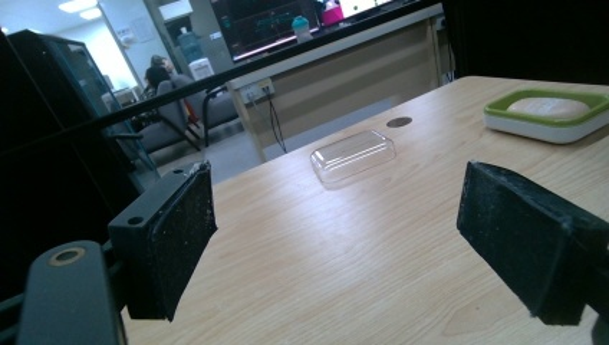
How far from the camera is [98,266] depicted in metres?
0.06

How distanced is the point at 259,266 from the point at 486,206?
33.3 centimetres

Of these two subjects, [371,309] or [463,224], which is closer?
[463,224]

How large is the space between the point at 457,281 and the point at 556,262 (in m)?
0.24

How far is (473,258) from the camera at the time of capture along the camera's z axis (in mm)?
291

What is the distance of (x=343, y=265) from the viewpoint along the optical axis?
338 mm

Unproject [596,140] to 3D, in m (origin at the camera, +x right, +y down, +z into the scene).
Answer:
(0.356, -0.040, 0.377)

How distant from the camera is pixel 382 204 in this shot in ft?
1.34

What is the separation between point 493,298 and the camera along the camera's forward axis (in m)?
0.25

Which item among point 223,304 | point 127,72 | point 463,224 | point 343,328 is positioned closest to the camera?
point 463,224

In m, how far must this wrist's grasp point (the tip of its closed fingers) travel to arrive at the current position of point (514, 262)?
0.06

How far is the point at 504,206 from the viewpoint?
0.260 feet

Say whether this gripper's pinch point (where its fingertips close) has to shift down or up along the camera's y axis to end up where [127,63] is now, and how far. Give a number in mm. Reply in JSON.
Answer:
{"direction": "up", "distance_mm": 1384}

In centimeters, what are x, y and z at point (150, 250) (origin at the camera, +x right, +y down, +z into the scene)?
(-3.4, 1.7, 6.9)

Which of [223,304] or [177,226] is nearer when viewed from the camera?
[177,226]

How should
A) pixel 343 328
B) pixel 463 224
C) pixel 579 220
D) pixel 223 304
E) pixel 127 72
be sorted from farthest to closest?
pixel 127 72 > pixel 223 304 > pixel 343 328 > pixel 463 224 > pixel 579 220

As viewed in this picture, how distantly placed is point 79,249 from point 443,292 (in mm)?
278

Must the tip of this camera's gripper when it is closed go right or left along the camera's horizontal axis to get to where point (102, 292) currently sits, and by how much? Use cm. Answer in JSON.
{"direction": "left", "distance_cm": 4.5}

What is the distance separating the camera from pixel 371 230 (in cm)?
37.3

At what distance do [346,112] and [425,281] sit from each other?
4.599 ft

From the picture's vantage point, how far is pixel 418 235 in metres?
0.34

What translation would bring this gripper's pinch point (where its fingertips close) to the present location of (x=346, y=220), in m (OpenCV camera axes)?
(0.045, 0.060, 0.294)

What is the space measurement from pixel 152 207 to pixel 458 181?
40.0 centimetres

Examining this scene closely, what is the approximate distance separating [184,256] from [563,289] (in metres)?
0.09

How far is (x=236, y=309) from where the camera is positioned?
0.33m

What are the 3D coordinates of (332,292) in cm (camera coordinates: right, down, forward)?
(2.8, 11.9, 31.0)

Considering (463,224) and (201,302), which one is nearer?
(463,224)
